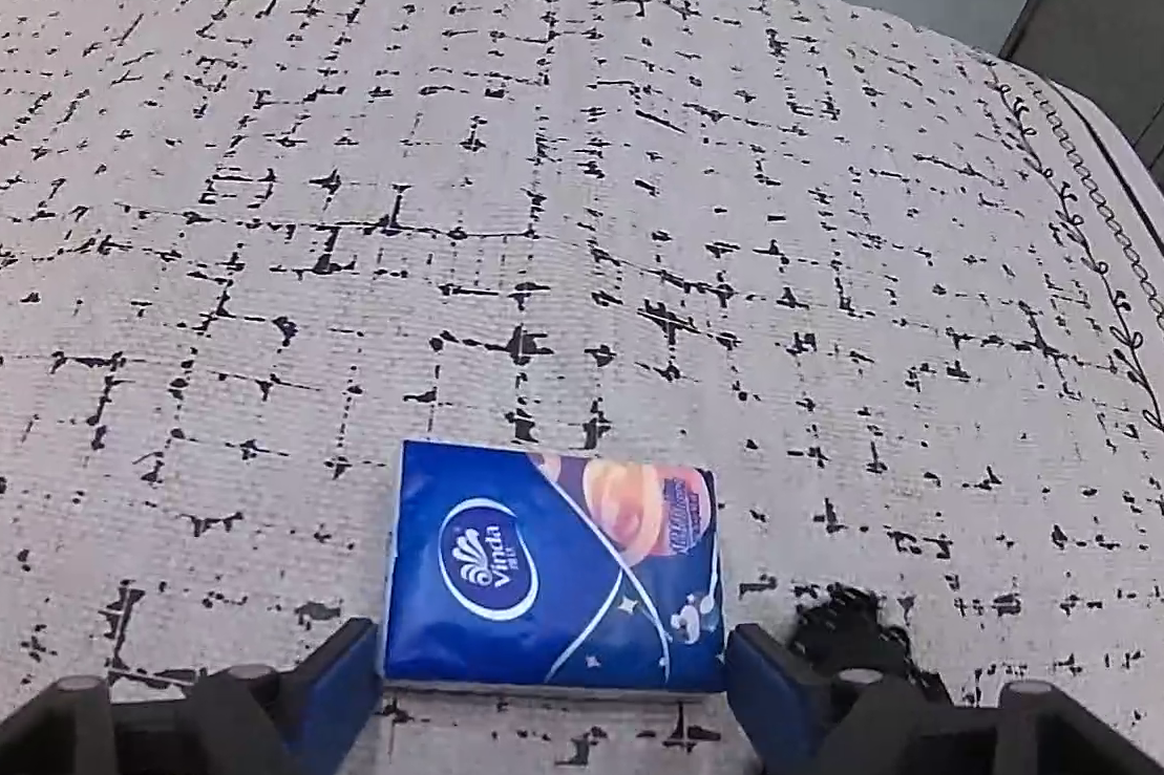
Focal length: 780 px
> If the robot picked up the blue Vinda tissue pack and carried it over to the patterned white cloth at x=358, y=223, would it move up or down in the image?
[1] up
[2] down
[1]
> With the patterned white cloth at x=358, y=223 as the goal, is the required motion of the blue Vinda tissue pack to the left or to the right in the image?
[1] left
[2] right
[1]
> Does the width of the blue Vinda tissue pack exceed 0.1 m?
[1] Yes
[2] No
[2]
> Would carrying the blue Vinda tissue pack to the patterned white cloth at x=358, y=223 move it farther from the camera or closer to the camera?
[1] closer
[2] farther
[2]
